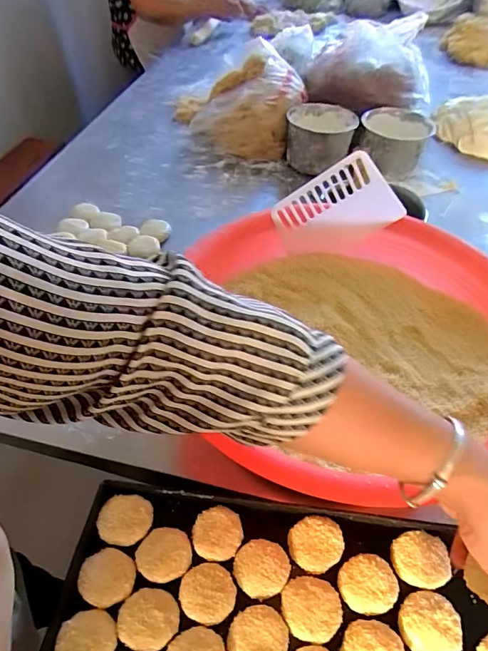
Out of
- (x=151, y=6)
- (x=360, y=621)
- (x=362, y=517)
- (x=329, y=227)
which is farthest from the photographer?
(x=151, y=6)

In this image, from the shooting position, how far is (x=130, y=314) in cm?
23.3

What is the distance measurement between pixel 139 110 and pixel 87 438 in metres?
1.006

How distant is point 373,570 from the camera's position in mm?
368

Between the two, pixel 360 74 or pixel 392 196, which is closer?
pixel 392 196

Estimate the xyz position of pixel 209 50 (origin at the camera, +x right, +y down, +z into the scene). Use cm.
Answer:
(-10.9, -81.7, 146.1)

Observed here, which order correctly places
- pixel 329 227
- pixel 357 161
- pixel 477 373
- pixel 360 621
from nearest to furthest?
pixel 360 621
pixel 477 373
pixel 357 161
pixel 329 227

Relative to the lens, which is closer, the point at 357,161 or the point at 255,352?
the point at 255,352

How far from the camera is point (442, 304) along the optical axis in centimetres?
55.2

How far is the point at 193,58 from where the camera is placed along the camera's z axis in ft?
4.742

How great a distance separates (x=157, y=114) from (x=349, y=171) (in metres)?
0.799

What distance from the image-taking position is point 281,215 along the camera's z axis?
59.4 cm

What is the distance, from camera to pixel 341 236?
0.607 metres

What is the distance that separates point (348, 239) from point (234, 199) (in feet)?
1.192

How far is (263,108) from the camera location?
956 mm

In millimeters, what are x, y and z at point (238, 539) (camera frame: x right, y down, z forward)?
(-7, 239, 394)

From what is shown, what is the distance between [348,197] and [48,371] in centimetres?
48.2

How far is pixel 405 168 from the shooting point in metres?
0.931

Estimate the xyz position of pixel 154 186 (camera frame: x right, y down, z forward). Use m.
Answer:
(-0.195, -0.274, 0.940)

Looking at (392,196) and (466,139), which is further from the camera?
(466,139)

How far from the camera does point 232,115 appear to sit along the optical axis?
1004mm

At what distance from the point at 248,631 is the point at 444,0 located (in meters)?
2.074

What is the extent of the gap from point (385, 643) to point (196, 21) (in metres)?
1.887
